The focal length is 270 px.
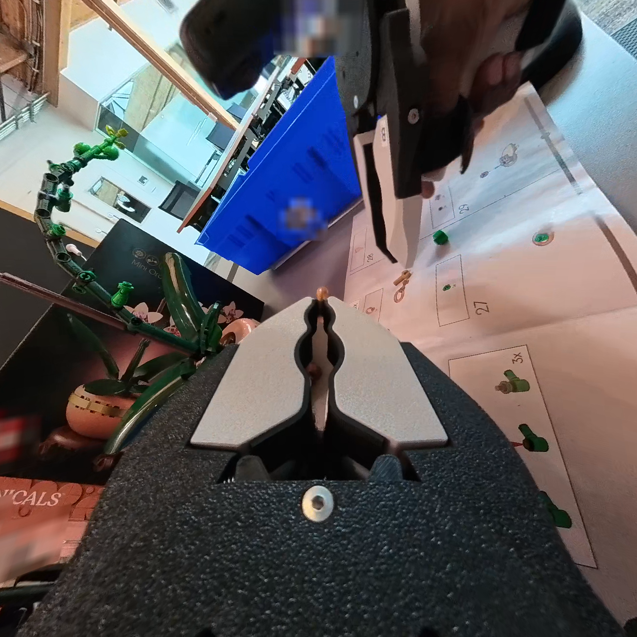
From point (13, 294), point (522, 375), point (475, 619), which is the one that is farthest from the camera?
point (13, 294)

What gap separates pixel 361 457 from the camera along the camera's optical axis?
7.2 centimetres

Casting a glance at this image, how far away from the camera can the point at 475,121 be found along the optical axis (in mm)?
160

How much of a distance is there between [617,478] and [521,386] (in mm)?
40

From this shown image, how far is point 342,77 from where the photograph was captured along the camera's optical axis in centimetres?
16.6

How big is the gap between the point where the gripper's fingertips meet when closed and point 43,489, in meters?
0.252

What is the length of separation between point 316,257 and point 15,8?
5.733m

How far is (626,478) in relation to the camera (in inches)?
3.56

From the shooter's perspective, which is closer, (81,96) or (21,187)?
(21,187)

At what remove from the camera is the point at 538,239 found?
0.149 metres

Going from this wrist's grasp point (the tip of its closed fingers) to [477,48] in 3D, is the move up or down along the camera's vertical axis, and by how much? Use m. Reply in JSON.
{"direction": "up", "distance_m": 0.121}

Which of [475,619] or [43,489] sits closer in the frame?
[475,619]

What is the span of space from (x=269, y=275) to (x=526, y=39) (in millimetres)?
359

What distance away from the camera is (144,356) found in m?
0.265

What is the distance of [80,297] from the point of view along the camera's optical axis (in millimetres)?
242

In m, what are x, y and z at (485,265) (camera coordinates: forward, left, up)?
(0.165, -0.103, 0.033)

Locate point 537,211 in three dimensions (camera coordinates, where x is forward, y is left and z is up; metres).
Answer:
(0.157, -0.129, 0.063)

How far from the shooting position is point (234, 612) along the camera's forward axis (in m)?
0.038

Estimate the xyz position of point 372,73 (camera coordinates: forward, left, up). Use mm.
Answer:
(127, -26, 117)

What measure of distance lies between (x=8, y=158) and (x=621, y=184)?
18.483 ft

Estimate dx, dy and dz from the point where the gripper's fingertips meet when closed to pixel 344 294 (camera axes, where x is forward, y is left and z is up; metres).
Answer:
(0.116, -0.025, 0.015)

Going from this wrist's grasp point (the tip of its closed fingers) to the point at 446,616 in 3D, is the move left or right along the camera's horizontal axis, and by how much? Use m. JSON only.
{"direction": "right", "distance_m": 0.018}

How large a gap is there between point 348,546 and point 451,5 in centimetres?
19.7

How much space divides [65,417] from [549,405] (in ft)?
1.058

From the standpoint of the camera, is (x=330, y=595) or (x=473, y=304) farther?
(x=473, y=304)

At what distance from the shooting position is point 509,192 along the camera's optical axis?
17.8 cm

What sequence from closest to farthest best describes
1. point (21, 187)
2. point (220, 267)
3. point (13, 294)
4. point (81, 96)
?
1. point (13, 294)
2. point (220, 267)
3. point (21, 187)
4. point (81, 96)
